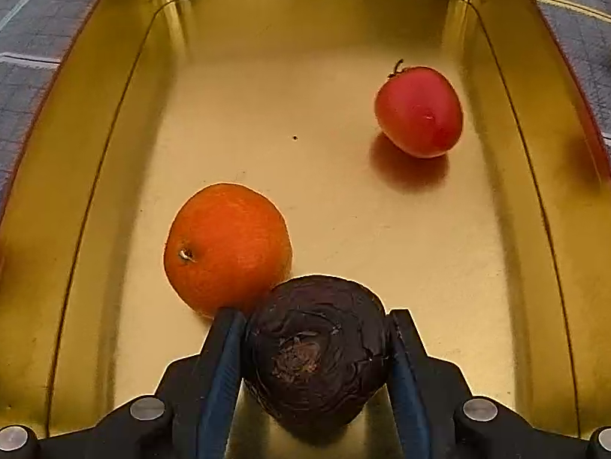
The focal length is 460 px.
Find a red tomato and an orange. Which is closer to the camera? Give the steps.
Red tomato: pixel (418, 111), depth ≈ 15.7 cm
Orange: pixel (228, 247), depth ≈ 12.1 cm
Comparison: 12.1 < 15.7
Answer: orange
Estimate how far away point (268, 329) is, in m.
0.106
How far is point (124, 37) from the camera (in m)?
0.189
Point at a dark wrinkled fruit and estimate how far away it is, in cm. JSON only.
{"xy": [313, 354], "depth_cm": 10.0}
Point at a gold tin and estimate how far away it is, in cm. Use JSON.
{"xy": [550, 83], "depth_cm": 14.7}
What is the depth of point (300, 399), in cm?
9.8
